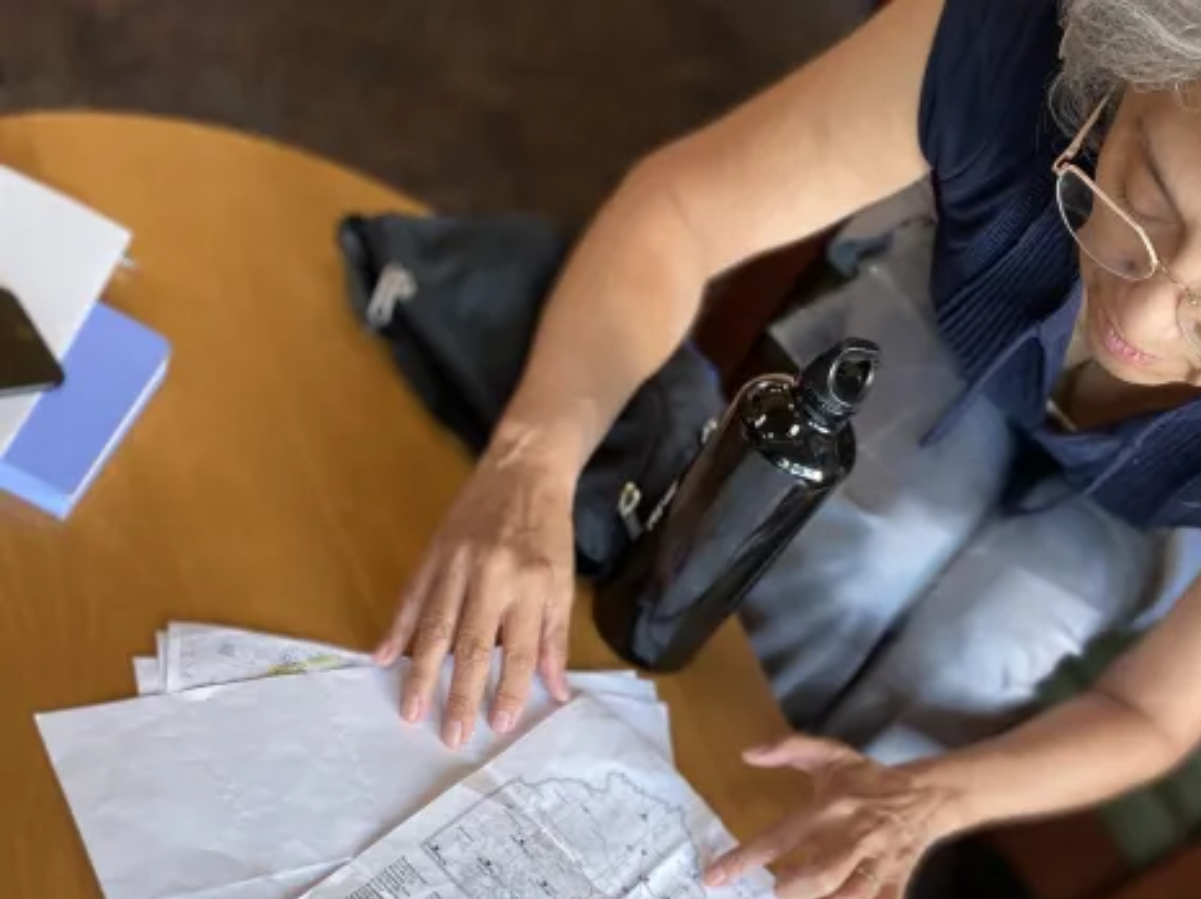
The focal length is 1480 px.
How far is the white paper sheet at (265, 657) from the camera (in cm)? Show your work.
Edge pixels: (162, 680), (368, 654)
Actual span ≈ 11.5 cm
Span in the image = sqrt((368 - 162)^2 + (680 - 654)^2) = 208 px
Distance from the camera = focal length * actual span / span in the image = 1480 * 11.5 / 208 = 81.8 cm
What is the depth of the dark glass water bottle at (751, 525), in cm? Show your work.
Edge pixels: (872, 341), (615, 650)
Actual span ≈ 22.5 cm
Span in the image = sqrt((872 - 615)^2 + (650 - 341)^2) = 402 px
Distance from the camera = focal length * actual span / span in the image = 1480 * 22.5 / 402 = 82.8 cm
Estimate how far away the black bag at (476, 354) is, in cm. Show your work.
Edge pixels: (361, 216), (646, 517)
Actual span ≈ 27.4 cm
Span in the image = sqrt((646 - 361)^2 + (517 - 216)^2) = 415 px
Distance from the camera = focal length * actual span / span in the image = 1480 * 27.4 / 415 = 97.7 cm
